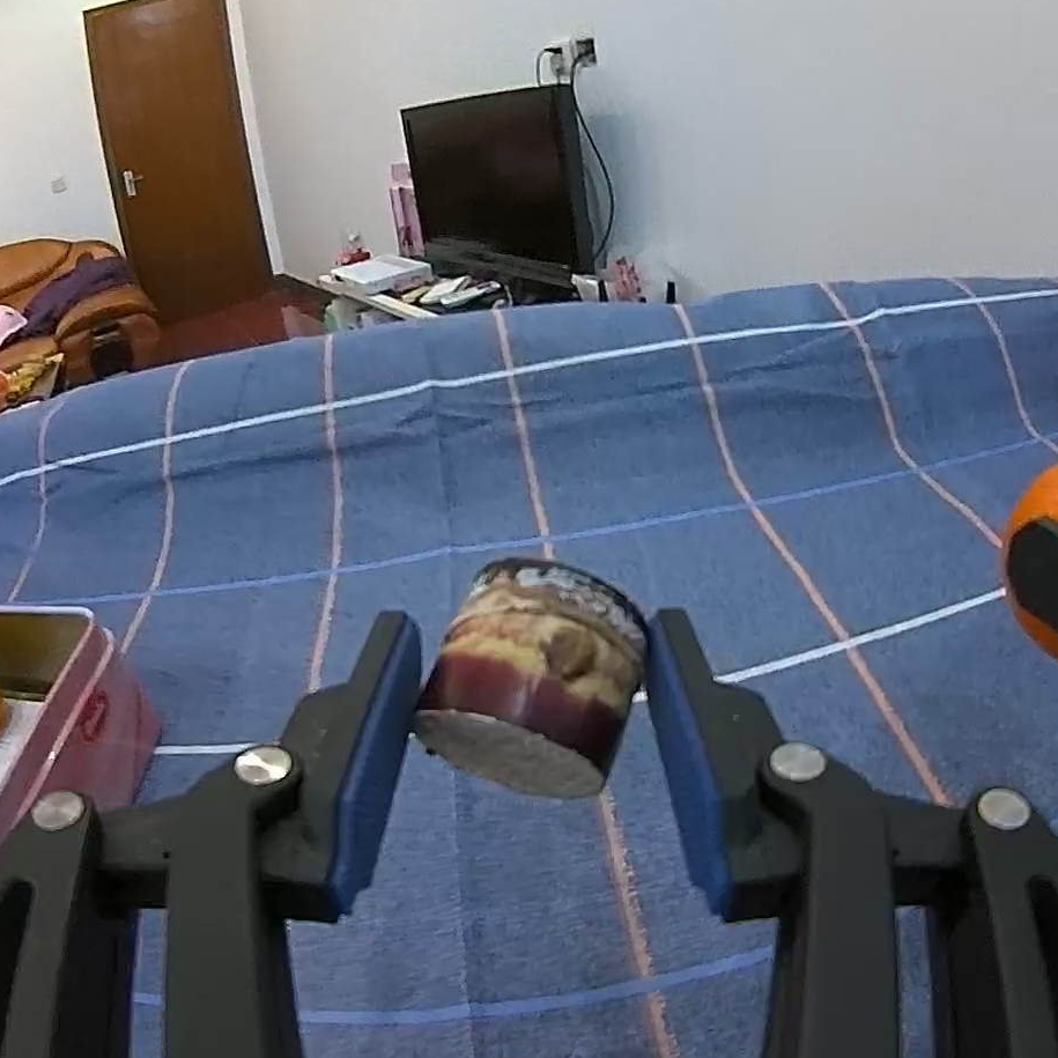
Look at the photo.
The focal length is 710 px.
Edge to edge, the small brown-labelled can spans 30 mm.
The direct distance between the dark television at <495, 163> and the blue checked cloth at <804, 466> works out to 1535 mm.
